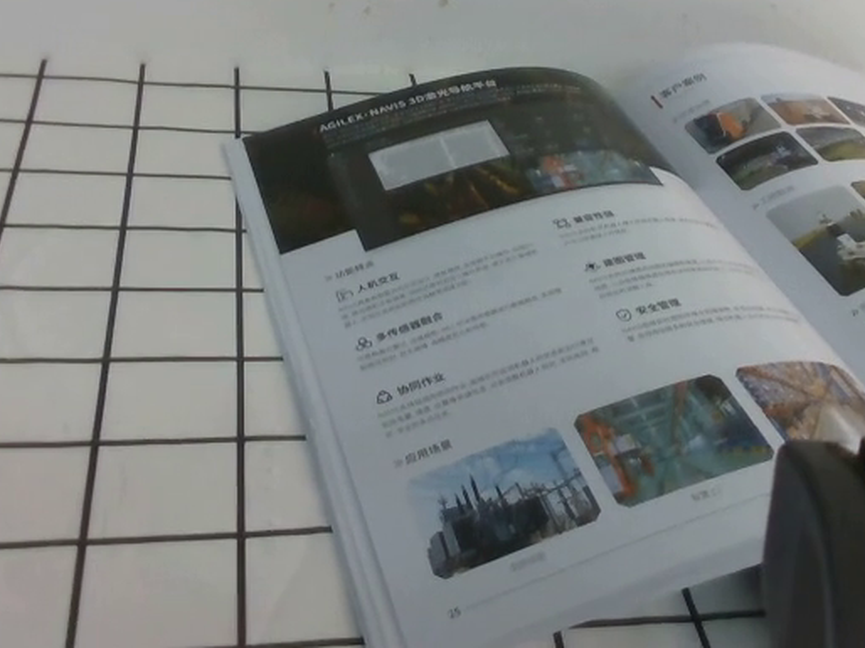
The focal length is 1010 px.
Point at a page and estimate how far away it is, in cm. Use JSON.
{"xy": [539, 354], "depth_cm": 37.4}
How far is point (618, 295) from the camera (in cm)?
39.3
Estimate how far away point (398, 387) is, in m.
0.373
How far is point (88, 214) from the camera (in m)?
0.441
